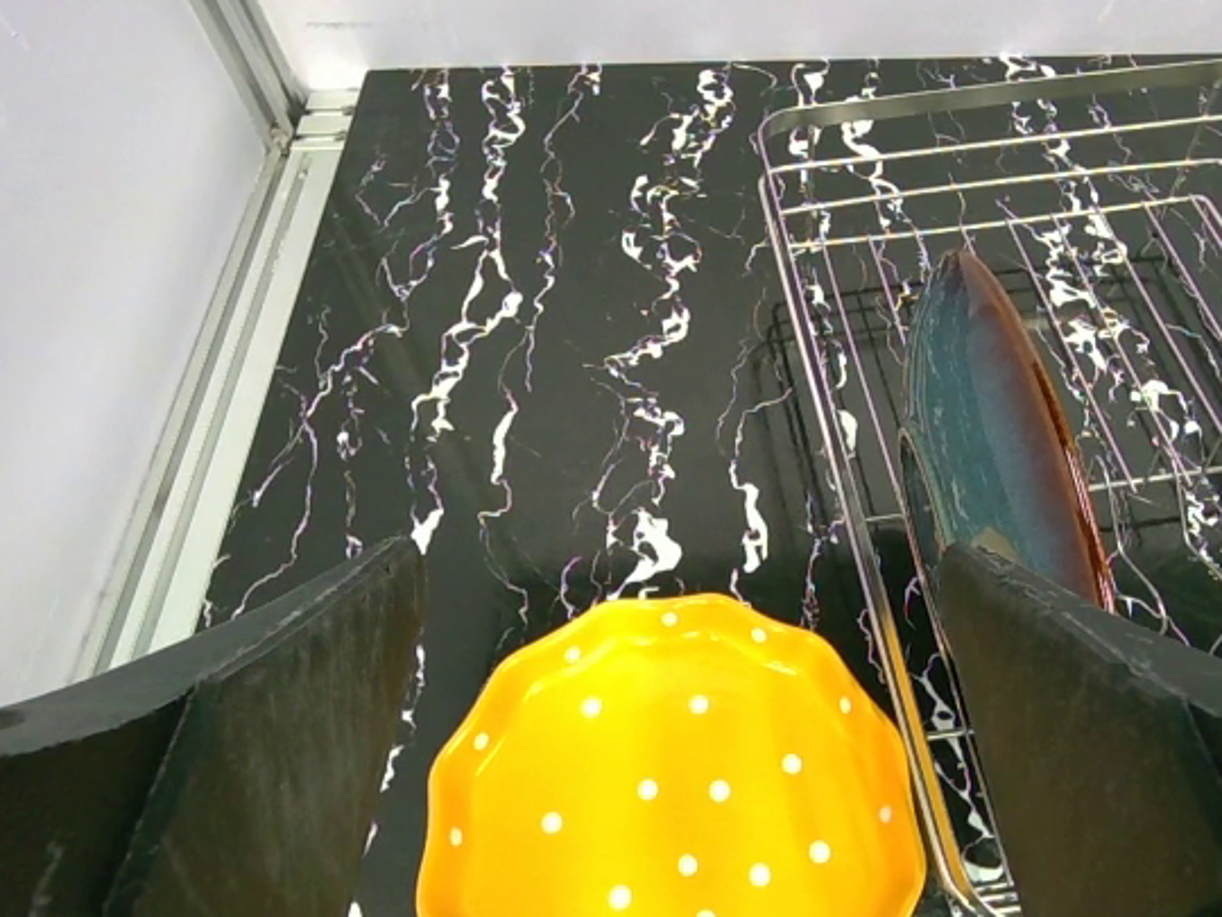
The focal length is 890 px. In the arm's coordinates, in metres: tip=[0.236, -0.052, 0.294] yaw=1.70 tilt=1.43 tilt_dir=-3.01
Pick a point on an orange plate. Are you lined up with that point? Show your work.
Orange plate: at (673, 807)
Going straight down, the gripper lands at: (709, 824)
Offset right in the image ≈ -0.015 m
Offset up in the image ≈ 0.007 m
Image right, in the arm's axes = (cos(yaw), sin(yaw)) = (cos(1.70), sin(1.70)) = (-0.129, 0.992)
Image up, in the arm's axes = (-sin(yaw), cos(yaw)) = (-0.992, -0.129)
Move = offset right × image right + offset up × image up = -0.015 × (-0.129, 0.992) + 0.007 × (-0.992, -0.129) = (-0.005, -0.016) m
New position = tip + move = (0.236, -0.052) + (-0.005, -0.016) = (0.231, -0.068) m
Distance to move = √((-0.005)² + (-0.016)²) = 0.017 m
Lined up (within 0.02 m)? 0.017 < 0.02, so yes
